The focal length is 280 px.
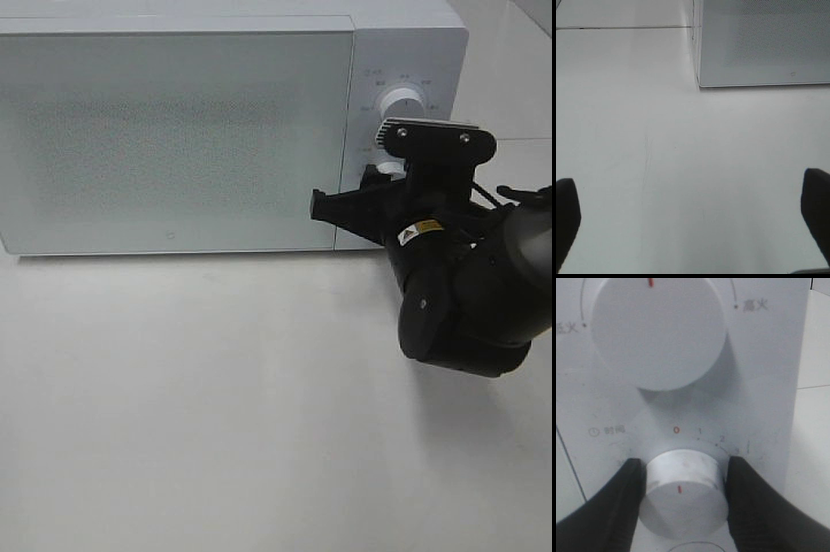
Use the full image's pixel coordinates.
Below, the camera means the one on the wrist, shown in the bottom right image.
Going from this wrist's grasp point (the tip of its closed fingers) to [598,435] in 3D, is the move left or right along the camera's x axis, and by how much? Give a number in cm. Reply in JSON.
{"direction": "left", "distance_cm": 3.3}

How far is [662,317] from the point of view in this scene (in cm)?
7.4

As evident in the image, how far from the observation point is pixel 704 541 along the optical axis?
0.502 feet

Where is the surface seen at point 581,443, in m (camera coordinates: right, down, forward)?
(-0.045, 0.012, 0.115)

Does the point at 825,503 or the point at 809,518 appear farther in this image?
the point at 825,503

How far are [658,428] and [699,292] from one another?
57 mm

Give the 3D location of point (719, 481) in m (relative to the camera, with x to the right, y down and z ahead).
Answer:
(0.011, 0.027, 0.116)

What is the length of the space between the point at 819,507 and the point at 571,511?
196 mm

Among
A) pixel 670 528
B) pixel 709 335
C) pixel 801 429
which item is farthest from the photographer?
pixel 801 429

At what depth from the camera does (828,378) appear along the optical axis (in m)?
0.438

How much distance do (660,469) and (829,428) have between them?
278 mm

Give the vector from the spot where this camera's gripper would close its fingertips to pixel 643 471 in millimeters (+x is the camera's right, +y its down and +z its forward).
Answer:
(-17, -2, 1)

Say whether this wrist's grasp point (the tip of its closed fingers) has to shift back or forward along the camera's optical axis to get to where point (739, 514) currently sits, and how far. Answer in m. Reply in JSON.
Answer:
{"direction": "back", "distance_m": 0.021}

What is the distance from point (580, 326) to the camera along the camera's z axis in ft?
0.296

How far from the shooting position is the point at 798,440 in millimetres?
320

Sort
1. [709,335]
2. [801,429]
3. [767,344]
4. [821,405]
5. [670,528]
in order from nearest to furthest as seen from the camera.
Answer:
[709,335] → [767,344] → [670,528] → [801,429] → [821,405]

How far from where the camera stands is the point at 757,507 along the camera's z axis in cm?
8.3

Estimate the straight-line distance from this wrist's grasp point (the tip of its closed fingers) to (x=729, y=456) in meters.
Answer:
0.022

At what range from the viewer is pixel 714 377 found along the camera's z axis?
10.3cm

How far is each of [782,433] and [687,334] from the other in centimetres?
6.5

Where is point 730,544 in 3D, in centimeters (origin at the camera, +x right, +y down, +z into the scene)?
(2.0, 6.8, 15.6)

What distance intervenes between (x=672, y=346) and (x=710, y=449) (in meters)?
0.055

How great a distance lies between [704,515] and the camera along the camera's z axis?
0.116m

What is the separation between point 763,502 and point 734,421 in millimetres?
37

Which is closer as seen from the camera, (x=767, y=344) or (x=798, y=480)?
(x=767, y=344)

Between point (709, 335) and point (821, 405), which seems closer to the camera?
point (709, 335)

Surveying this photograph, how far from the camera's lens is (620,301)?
0.072 metres
